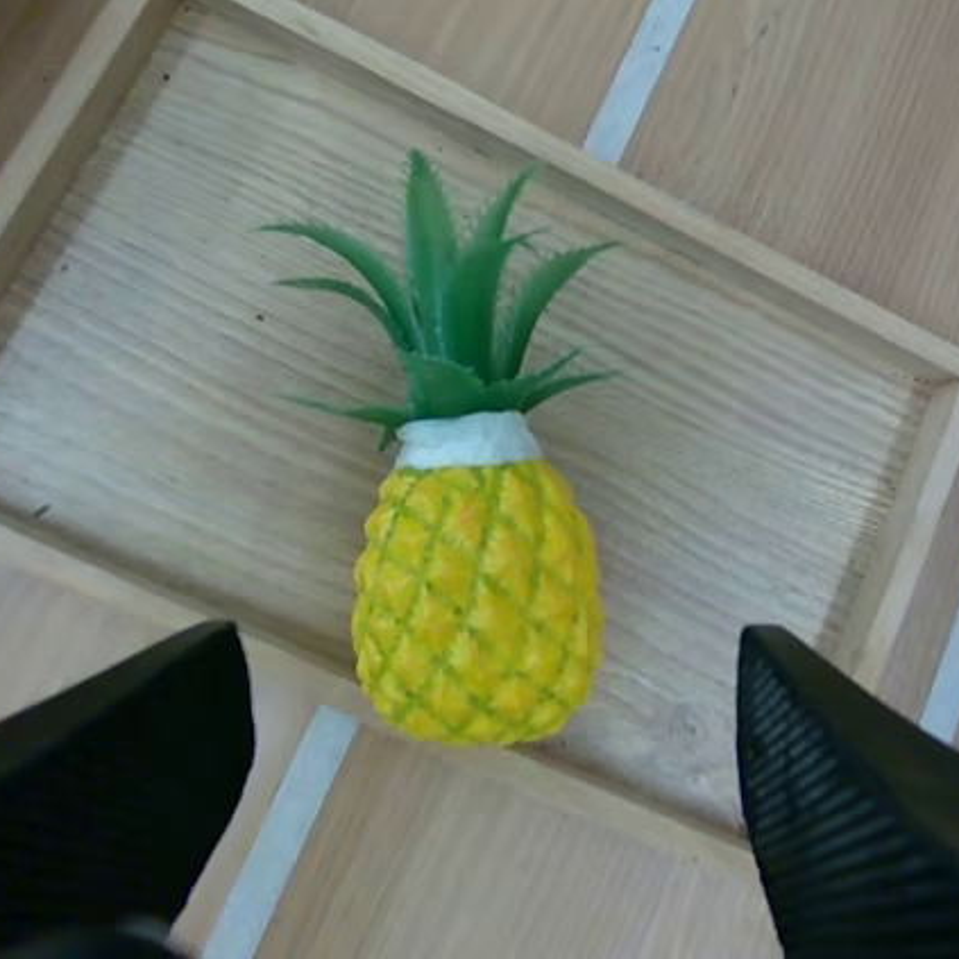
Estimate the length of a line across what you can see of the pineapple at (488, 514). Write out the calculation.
Physical span ≈ 12.9 cm
Edges: (422, 156), (530, 740)
Span in pixels = sqrt((530 - 422)^2 + (740 - 156)^2) = 594 px
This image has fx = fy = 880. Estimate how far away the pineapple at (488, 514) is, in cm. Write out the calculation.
Distance from the camera = focal length * physical span / span in pixels = 880 * 12.9 / 594 = 19.1 cm
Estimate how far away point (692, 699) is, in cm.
24.8
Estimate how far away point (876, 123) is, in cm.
28.9
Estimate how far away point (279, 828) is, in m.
0.233
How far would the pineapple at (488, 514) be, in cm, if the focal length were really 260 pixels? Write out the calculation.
Distance from the camera = focal length * physical span / span in pixels = 260 * 12.9 / 594 = 5.6 cm
